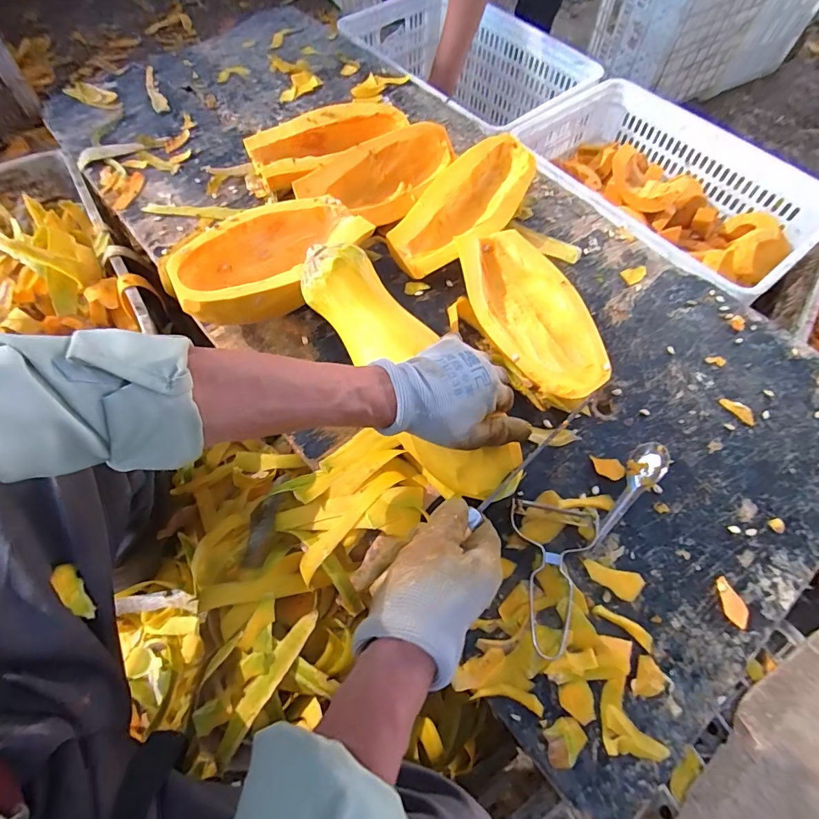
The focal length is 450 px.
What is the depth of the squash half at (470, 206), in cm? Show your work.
Edge pixels: (400, 267), (528, 149)
Real size ≈ 25.8 cm
Size in the image = √((528 − 400)² + (267 − 149)²) = 174 px
Distance = focal length × real size ÷ size in the image = 450 × 25.8 ÷ 174 = 66.7 cm
